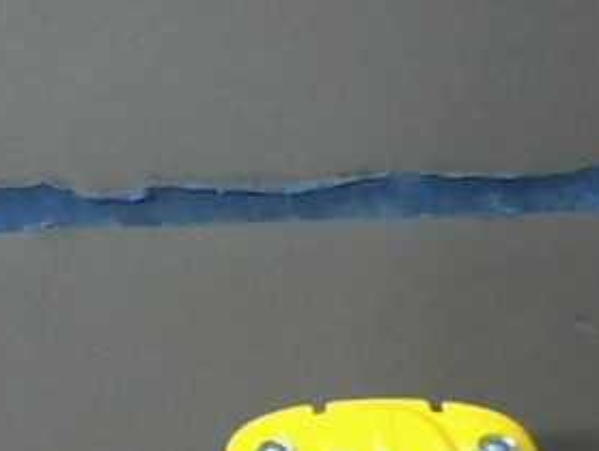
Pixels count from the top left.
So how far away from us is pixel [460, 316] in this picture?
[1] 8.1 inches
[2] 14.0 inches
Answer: 1
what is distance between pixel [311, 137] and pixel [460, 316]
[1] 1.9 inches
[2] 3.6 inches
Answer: 1
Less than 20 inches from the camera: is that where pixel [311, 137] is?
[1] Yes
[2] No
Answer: 1
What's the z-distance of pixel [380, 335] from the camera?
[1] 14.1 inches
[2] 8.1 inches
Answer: 2
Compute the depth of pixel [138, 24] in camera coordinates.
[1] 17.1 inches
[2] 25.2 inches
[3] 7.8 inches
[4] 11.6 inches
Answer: 3
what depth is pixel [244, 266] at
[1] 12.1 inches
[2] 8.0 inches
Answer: 2
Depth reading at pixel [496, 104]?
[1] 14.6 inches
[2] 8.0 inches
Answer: 2
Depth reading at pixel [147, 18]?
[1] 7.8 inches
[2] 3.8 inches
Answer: 1
